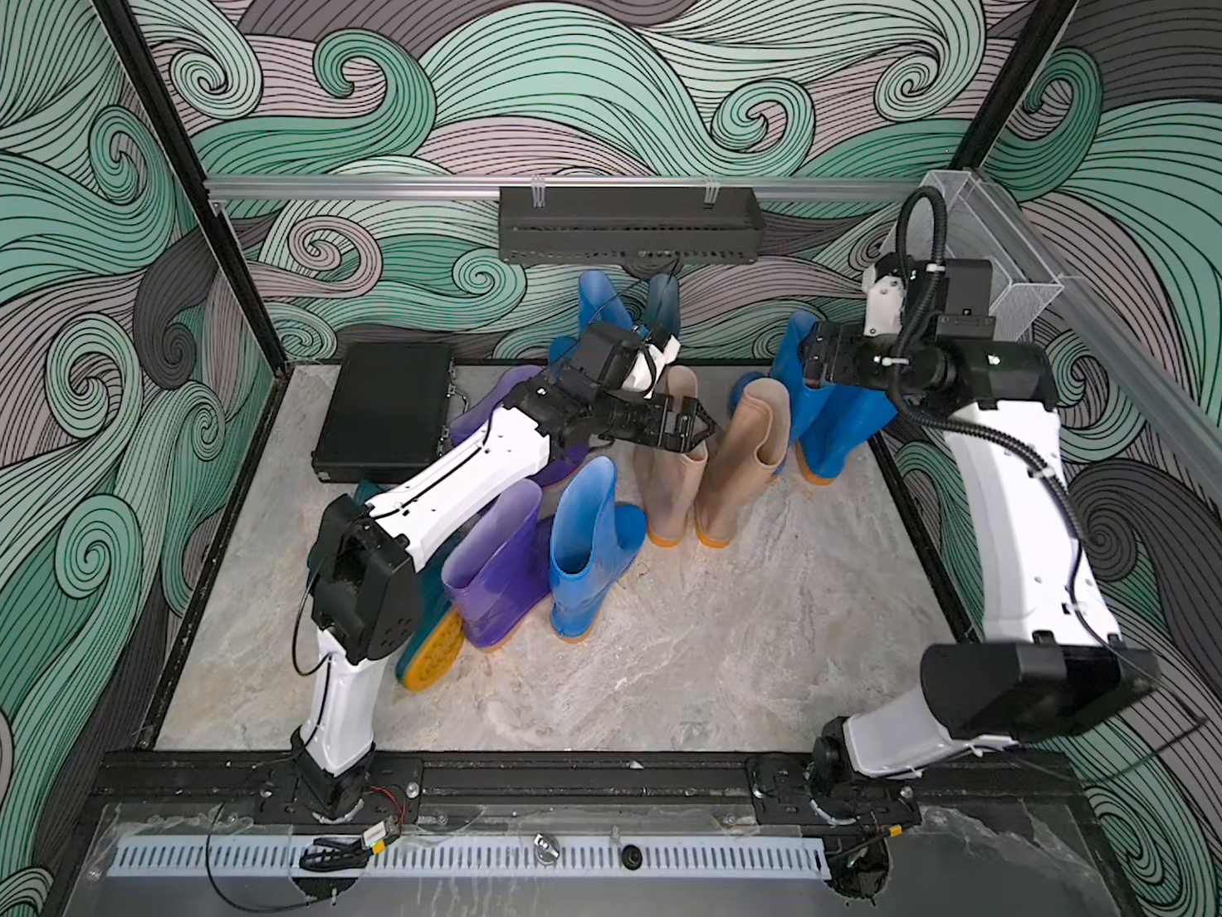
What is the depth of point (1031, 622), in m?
0.412
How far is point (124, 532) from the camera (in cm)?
82.6
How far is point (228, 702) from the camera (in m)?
0.823
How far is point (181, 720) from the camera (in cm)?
80.8
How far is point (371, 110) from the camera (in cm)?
90.1
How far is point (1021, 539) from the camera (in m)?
0.434
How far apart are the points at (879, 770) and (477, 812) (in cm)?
45.5
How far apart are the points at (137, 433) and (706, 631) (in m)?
0.863
